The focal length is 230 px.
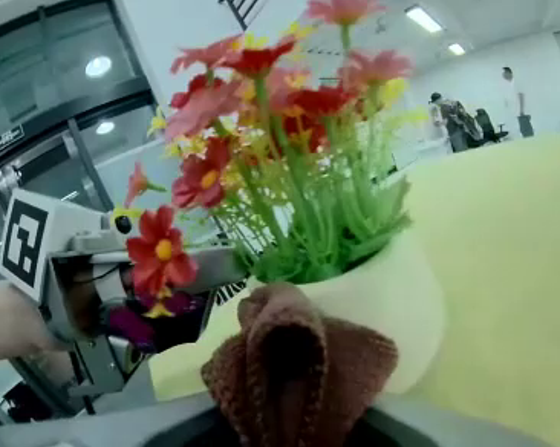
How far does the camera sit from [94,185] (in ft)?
6.70

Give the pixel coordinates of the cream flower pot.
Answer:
(423, 309)

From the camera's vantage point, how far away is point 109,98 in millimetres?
2152

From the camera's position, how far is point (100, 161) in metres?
2.16

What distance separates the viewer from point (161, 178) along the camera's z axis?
97.81 inches

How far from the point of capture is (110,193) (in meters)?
2.17

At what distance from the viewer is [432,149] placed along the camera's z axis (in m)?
3.87

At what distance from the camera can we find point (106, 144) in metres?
2.22

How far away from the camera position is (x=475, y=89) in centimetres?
431.7
